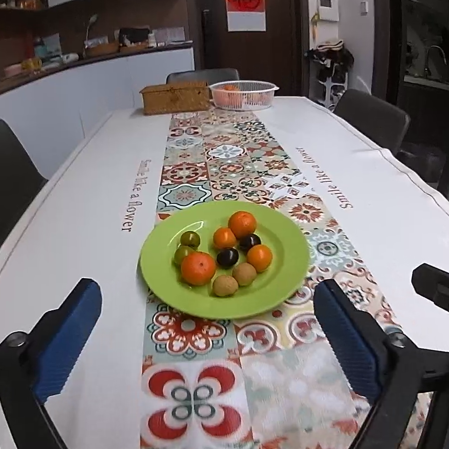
Shooting from very close at one fixed distance, which of the orange seen at (199, 265) or the green plate seen at (278, 230) would need fewer photos stitched together to cover all of it? Answer: the orange
Suppose a gap were cut just big enough for the orange seen at (199, 265) to drop through. Could the green plate seen at (278, 230) be dropped through it? Answer: no
